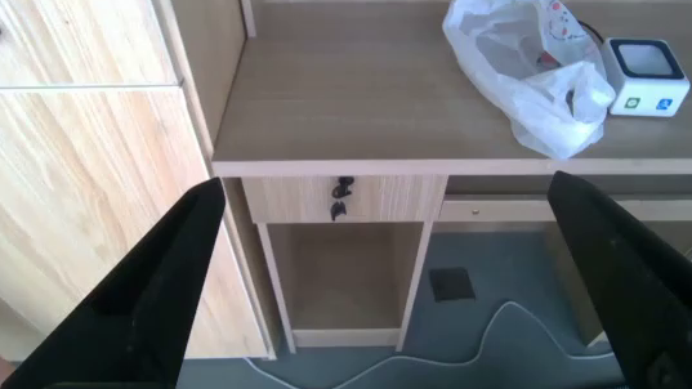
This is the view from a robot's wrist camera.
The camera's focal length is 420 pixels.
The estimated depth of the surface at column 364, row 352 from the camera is 105 centimetres.
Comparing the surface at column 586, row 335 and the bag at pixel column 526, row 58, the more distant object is the surface at column 586, row 335.
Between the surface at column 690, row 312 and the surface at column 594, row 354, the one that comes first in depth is the surface at column 690, row 312.
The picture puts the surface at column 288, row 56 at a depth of 71 centimetres.
